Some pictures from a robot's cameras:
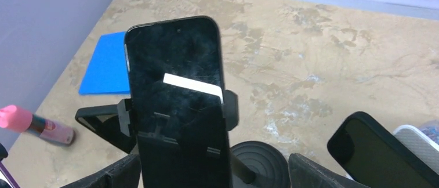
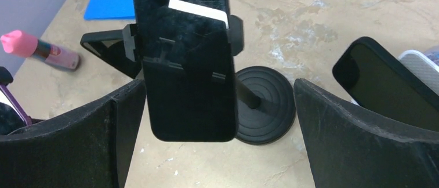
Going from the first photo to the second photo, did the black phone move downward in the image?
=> No
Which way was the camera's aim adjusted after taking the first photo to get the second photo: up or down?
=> Down
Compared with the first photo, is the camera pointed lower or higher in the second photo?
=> Lower
